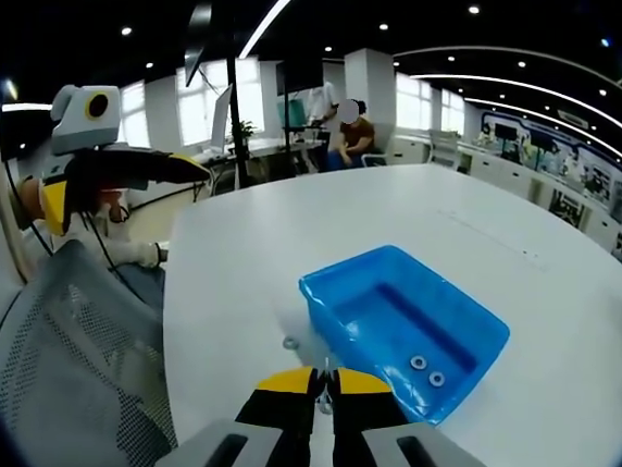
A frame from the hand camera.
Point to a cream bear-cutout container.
I don't see any cream bear-cutout container in this image.

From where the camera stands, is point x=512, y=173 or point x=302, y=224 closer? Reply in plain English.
Point x=302, y=224 is nearer.

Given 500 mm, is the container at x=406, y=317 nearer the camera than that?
yes

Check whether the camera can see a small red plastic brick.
no

